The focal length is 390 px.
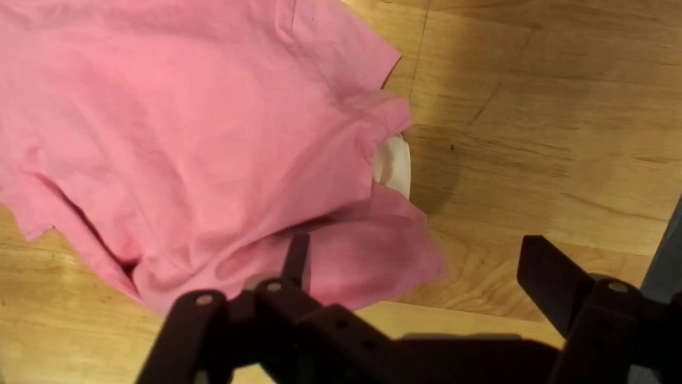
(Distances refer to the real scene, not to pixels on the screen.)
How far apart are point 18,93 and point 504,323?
1.302 feet

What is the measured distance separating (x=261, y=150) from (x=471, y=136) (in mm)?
166

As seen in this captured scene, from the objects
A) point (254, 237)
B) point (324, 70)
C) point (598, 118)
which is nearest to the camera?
point (254, 237)

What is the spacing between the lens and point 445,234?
12.63 inches

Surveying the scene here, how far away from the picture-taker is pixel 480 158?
302 millimetres

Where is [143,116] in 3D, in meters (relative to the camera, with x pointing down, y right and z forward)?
(-0.043, -0.108, 0.213)

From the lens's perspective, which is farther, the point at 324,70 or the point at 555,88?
the point at 555,88

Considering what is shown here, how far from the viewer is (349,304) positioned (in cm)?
20.5

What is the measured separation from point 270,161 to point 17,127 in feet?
0.60

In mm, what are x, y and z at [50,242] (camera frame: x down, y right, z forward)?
(39, -241, 323)

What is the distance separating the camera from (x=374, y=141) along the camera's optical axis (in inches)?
8.31

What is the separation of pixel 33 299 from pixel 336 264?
30.4cm

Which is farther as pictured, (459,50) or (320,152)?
(459,50)

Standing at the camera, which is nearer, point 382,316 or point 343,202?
point 343,202

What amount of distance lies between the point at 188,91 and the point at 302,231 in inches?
3.86

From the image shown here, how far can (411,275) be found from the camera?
0.22 meters

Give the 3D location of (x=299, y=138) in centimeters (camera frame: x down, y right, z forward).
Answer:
(-3.1, -2.4, 21.4)

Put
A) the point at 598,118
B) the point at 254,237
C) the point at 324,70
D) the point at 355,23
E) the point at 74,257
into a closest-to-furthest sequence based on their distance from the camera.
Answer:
1. the point at 254,237
2. the point at 324,70
3. the point at 355,23
4. the point at 598,118
5. the point at 74,257

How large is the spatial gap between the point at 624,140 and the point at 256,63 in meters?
0.28

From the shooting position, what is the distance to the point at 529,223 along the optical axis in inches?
12.53

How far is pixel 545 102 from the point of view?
28.9 centimetres

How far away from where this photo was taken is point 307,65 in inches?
8.73

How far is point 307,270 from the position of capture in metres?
0.14
